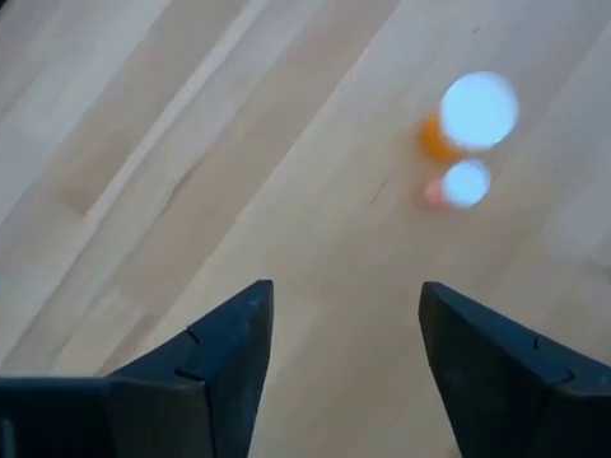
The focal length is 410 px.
Quick check: how far is the surface at column 106, row 275 from the surface at column 469, row 428? -> Approximately 29.9 centimetres.
How far from the camera would you say the surface at column 227, row 266 is? -> Approximately 31.4 centimetres.
Based on this photo, what's the distance between the surface at column 227, row 266 and the surface at column 176, row 24? -> Approximately 19.4 centimetres.
Estimate the distance that separates the surface at column 550, row 117 and the surface at column 359, row 24. -> Approximately 16.6 centimetres.
Need depth of the surface at column 359, row 24 from the camera. -> Approximately 32.3 centimetres.
